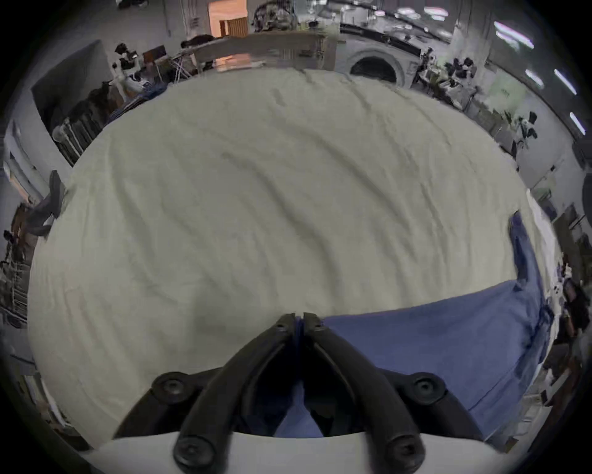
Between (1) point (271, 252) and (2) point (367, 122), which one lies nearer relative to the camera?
(1) point (271, 252)

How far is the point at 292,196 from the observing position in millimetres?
165

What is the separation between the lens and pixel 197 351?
104 mm

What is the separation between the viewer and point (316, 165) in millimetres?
186

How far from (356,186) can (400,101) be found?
438 mm

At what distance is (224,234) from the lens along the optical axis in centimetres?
14.5

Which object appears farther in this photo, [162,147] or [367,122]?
[367,122]

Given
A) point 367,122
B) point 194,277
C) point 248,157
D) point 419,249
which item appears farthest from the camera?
point 367,122

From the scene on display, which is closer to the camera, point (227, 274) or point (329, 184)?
point (227, 274)

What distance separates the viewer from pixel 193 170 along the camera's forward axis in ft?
0.58

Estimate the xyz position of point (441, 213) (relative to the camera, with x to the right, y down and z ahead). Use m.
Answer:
(0.188, -0.031, 0.175)

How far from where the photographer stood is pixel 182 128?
8.68 inches

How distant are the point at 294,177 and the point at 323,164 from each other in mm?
41

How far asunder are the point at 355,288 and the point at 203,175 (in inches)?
7.57

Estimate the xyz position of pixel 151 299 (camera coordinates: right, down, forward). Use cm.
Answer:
(-12.9, 5.5, 11.5)

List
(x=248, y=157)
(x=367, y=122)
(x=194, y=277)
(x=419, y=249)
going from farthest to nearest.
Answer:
(x=367, y=122)
(x=248, y=157)
(x=419, y=249)
(x=194, y=277)

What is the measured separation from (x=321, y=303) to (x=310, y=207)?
0.09 metres

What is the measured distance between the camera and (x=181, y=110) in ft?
0.85

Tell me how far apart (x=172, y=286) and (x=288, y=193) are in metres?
0.14

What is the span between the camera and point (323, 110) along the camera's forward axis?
0.25 metres

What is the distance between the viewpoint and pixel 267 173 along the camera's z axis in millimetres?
176

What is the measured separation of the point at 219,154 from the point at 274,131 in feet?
0.27

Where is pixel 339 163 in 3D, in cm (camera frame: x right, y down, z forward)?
(5.1, -8.7, 19.1)
